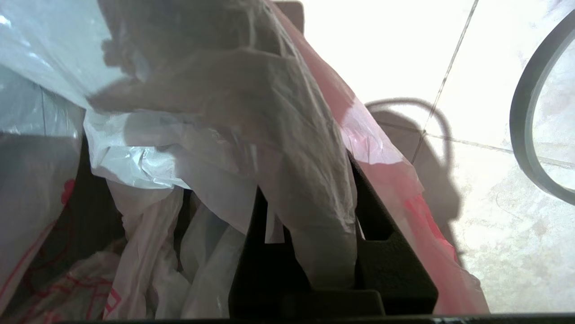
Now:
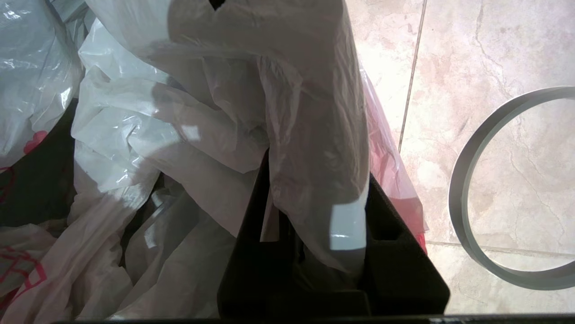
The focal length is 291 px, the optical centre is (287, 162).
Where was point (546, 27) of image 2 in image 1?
out of view
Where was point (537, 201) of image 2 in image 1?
out of view
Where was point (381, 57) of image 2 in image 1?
out of view
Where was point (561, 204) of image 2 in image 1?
out of view
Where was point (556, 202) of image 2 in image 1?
out of view
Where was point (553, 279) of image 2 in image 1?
out of view
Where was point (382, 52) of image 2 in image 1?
out of view
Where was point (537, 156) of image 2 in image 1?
out of view
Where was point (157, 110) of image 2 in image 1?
moved
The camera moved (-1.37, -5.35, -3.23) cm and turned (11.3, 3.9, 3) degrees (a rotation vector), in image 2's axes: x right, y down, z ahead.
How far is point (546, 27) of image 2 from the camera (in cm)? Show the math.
Match in image 1: out of view, so can't triangulate
Depth ≈ 28.8 cm
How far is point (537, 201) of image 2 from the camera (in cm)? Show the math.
Match in image 1: out of view, so can't triangulate
Depth ≈ 30.9 cm
